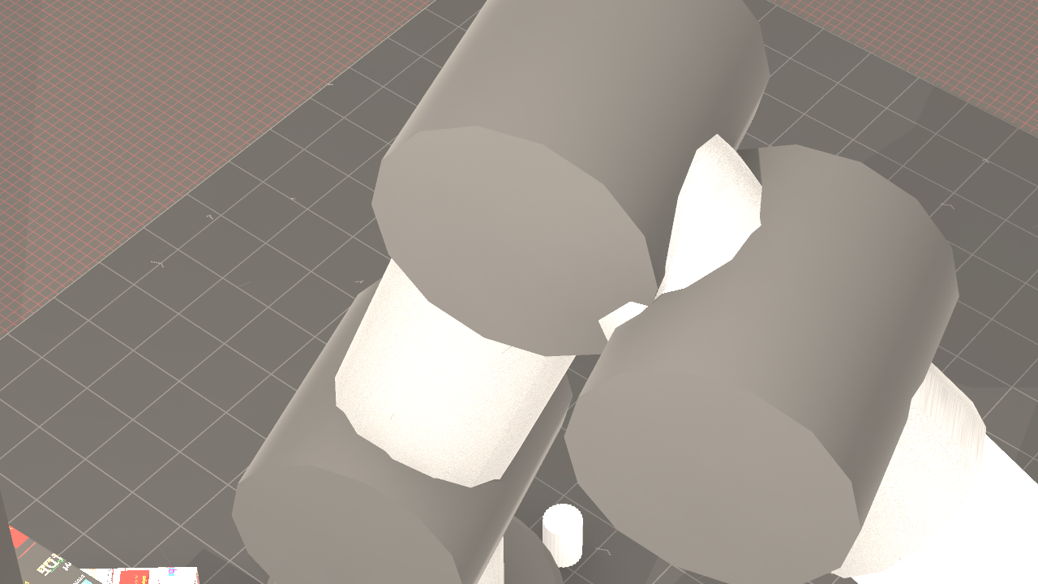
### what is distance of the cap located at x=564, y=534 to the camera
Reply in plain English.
From the viewpoint of this photo, the cap located at x=564, y=534 is 45.9in away.

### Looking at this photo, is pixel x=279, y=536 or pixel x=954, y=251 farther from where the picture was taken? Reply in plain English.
Of pixel x=279, y=536 and pixel x=954, y=251, the one farther from the camera is pixel x=954, y=251.

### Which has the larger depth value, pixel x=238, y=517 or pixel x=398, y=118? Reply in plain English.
Between pixel x=398, y=118 and pixel x=238, y=517, the one that lies farther from the camera is pixel x=398, y=118.

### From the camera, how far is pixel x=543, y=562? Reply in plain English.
From where the picture was taken, pixel x=543, y=562 is about 44.9in away.

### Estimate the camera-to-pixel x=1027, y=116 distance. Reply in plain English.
Pixel x=1027, y=116 is at a depth of 102.5in.

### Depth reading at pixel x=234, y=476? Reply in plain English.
The range from the camera to pixel x=234, y=476 is 48.0in.

